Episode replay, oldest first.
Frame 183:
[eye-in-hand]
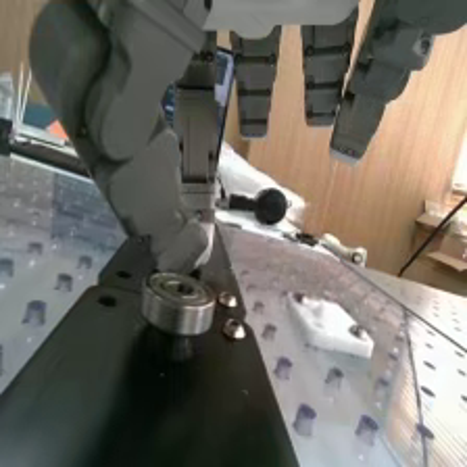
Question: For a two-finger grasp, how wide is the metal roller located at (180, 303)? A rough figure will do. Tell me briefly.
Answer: That'd be about 22 millimetres.

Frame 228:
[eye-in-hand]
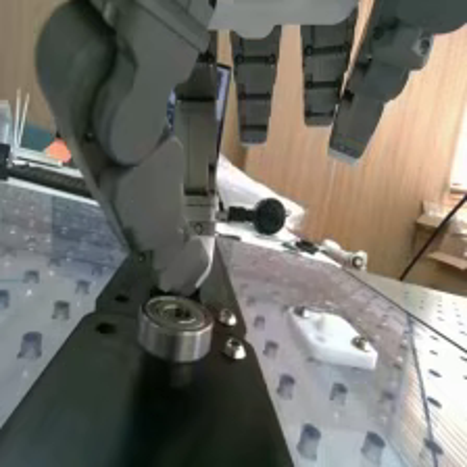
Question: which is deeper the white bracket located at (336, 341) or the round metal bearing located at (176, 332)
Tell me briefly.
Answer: The white bracket, I'd say.

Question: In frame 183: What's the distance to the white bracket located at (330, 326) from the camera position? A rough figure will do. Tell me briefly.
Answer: Approximately 155 millimetres.

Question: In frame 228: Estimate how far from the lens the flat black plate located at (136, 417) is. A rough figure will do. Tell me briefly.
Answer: Estimated at 73 millimetres.

